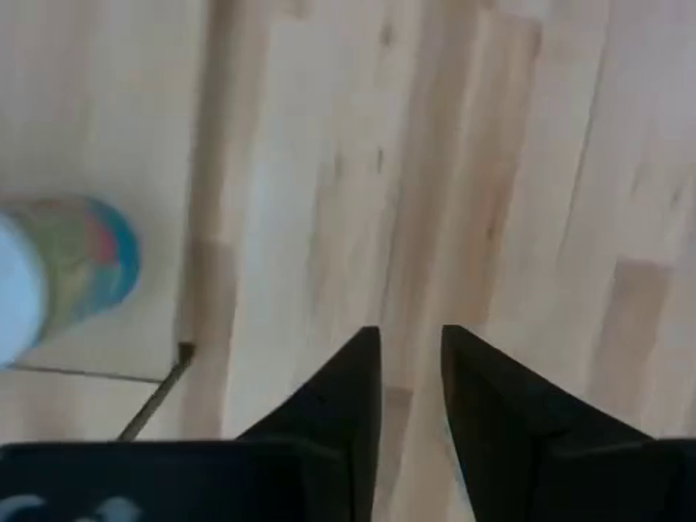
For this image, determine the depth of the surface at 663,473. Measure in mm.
36
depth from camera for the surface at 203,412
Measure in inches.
13.0
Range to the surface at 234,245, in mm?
315
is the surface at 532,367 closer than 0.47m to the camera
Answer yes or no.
Yes.
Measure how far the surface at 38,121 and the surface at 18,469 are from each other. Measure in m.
0.273
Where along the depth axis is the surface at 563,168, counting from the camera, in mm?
320
